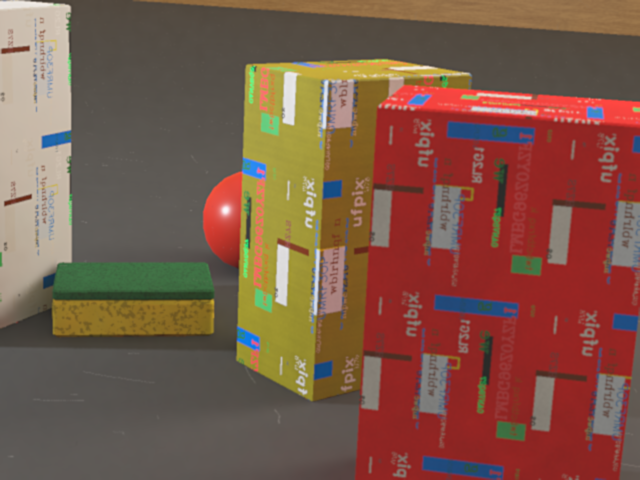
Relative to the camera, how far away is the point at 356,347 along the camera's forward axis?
591 millimetres

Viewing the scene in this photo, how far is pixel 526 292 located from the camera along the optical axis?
1.423 feet

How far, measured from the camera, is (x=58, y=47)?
670 mm

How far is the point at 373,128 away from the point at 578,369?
0.176m

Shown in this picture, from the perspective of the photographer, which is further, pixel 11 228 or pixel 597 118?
pixel 11 228

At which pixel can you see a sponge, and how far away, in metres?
(132, 299), 0.654 metres

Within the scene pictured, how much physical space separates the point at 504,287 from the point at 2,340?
1.045 ft

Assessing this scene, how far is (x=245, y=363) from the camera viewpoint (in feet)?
2.047

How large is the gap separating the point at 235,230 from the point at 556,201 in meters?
0.366

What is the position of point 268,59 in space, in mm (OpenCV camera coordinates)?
(-87, -306, 2047)

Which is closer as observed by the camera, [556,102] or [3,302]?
[556,102]

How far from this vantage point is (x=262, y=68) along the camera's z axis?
58.2cm

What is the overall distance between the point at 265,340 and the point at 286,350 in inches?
0.70

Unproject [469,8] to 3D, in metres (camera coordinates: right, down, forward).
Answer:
(0.380, -0.588, 3.069)

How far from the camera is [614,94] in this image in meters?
1.804

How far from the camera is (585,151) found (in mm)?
418

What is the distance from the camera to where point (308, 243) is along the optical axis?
1.866 feet

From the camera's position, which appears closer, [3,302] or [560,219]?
[560,219]
